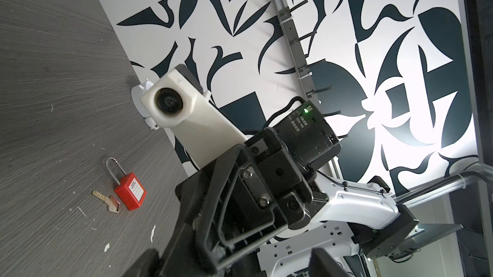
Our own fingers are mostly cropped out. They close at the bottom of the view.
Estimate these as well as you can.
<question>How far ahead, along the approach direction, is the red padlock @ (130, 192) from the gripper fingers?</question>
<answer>21.8 cm</answer>
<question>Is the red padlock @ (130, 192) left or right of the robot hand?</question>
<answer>left</answer>
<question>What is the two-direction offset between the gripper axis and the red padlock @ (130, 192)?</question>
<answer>left by 16.3 cm; down by 14.4 cm</answer>
